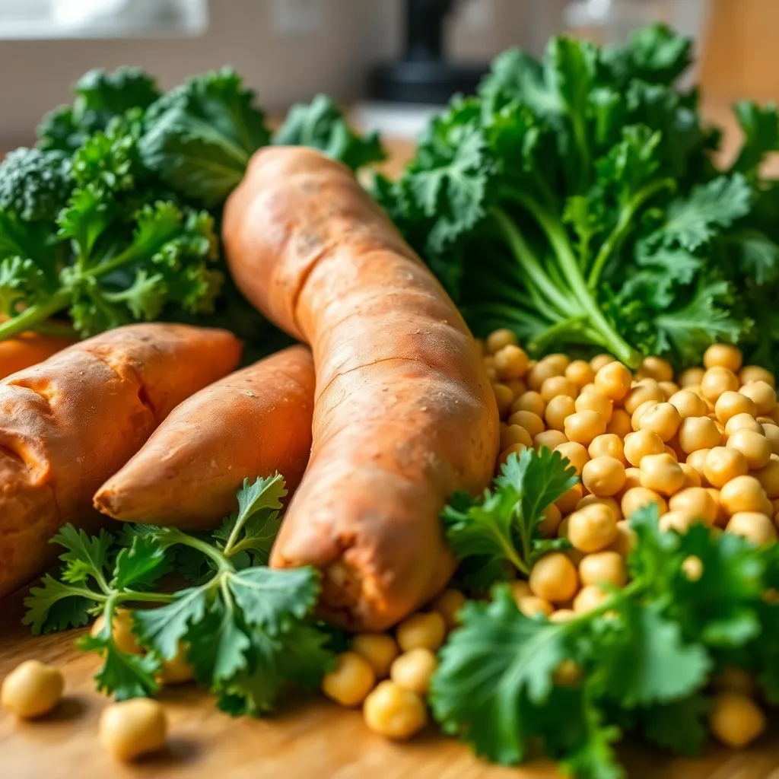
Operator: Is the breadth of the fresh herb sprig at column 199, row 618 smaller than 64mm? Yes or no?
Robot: Yes
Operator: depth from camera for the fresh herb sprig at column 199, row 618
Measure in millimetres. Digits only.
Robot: 285
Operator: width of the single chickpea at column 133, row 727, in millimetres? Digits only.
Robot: 11
